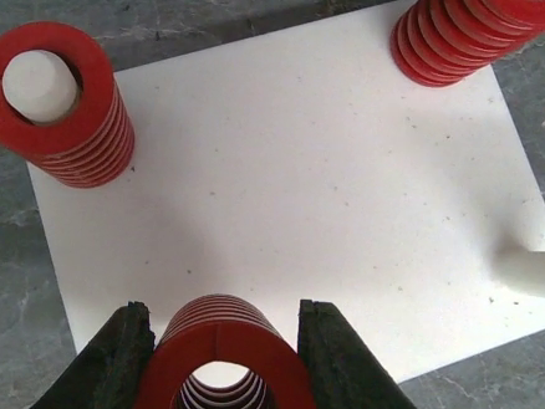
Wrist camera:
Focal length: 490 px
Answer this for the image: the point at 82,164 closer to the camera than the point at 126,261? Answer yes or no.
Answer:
Yes
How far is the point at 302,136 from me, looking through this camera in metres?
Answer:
About 0.160m.
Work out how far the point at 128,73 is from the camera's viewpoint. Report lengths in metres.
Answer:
Somewhere near 0.153m.
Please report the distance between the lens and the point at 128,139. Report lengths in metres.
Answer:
I'd say 0.137m.
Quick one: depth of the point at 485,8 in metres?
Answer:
Around 0.127m.
